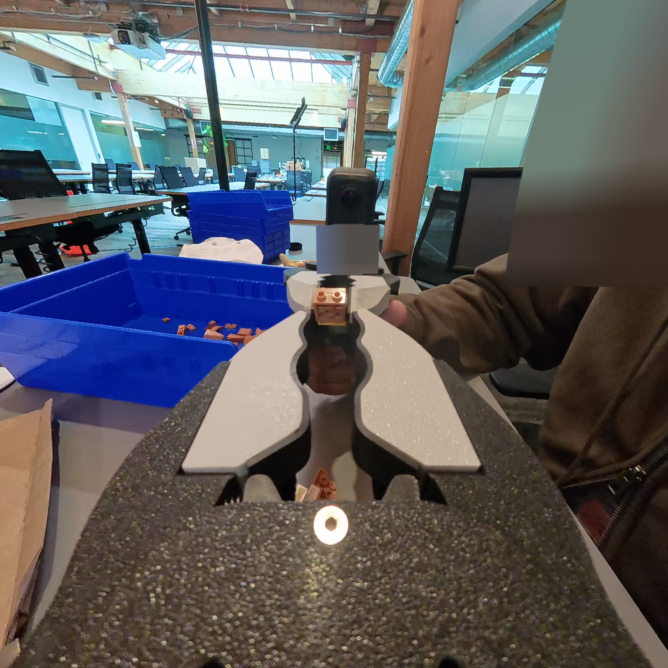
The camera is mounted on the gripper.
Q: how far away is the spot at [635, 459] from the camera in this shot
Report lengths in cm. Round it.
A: 23
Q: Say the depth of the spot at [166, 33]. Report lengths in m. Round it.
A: 4.35
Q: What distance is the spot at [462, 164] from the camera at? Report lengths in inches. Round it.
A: 147
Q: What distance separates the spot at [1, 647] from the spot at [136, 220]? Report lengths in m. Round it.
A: 3.30
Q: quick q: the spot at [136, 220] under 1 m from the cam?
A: No.
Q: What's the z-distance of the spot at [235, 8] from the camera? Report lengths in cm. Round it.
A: 408
